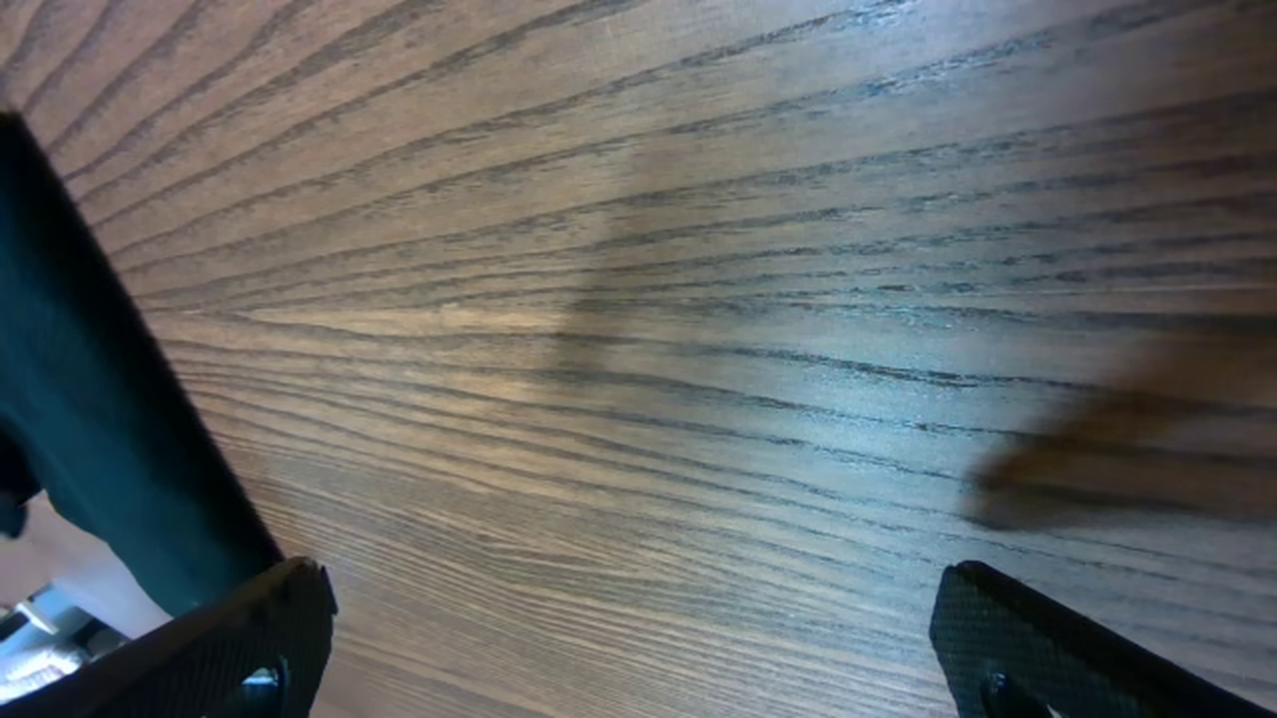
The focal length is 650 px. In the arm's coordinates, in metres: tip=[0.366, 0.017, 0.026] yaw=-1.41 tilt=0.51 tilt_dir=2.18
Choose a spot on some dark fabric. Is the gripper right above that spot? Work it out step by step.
Dark fabric: pixel (100, 421)
Where the gripper would land: (717, 446)
Error right in the image: about -0.222 m
Error up in the image: about -0.071 m, after correcting for the viewing angle (in raw pixels, the point is above the landing spot)
Image right, in the arm's axes = (cos(yaw), sin(yaw)) = (cos(-1.41), sin(-1.41)) = (0.160, -0.987)
Image up, in the arm's axes = (-sin(yaw), cos(yaw)) = (0.987, 0.160)
Move = error right * image right + error up * image up = -0.222 * (0.160, -0.987) + (-0.071) * (0.987, 0.160) = (-0.106, 0.208) m
New position = tip + move = (0.366, 0.017) + (-0.106, 0.208) = (0.260, 0.225) m
Distance to move = sqrt((-0.106)^2 + 0.208^2) = 0.233 m
Lined up (within 0.02 m)? 0.233 >= 0.02, so no
